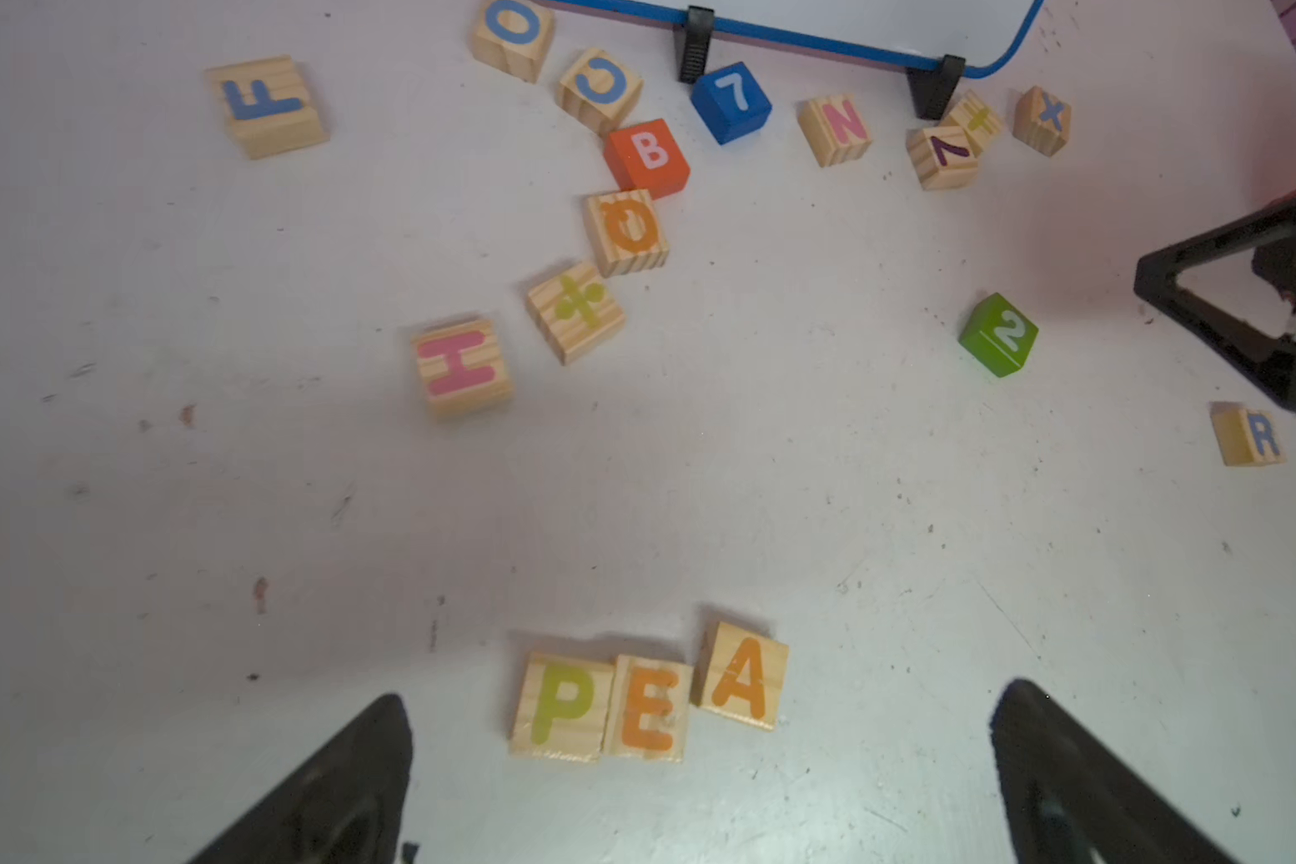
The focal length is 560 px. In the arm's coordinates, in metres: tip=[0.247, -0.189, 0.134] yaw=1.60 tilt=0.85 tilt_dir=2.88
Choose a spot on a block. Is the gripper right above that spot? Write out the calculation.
Block: at (741, 675)
Where the gripper would land: (581, 673)
Offset right in the image ≈ 0.059 m
Offset up in the image ≈ -0.002 m
Image right, in the arm's axes = (cos(yaw), sin(yaw)) = (cos(1.60), sin(1.60)) = (-0.029, 1.000)
Image up, in the arm's axes = (-sin(yaw), cos(yaw)) = (-1.000, -0.029)
Move = offset right × image right + offset up × image up = 0.059 × (-0.029, 1.000) + (-0.002) × (-1.000, -0.029) = (0.000, 0.059) m
Target = tip + move = (0.247, -0.189) + (0.000, 0.059) = (0.247, -0.130) m
Distance to move = √(0.000² + 0.059²) = 0.059 m
Lined up (within 0.02 m)? 0.059 ≥ 0.02, so no
